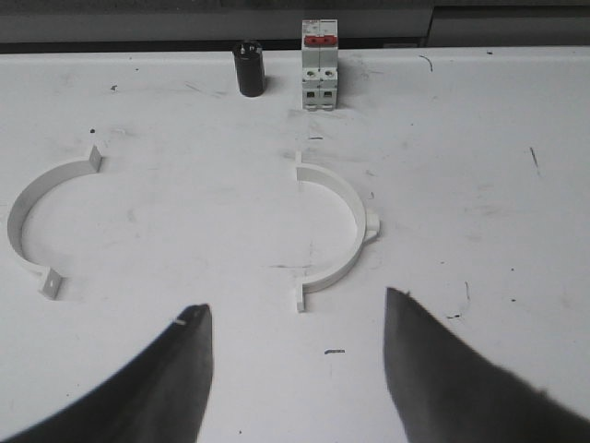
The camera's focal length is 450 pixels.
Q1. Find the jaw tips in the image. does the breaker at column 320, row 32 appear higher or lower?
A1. higher

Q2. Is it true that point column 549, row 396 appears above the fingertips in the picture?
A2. no

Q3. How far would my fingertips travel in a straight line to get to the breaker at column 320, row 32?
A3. 384 mm

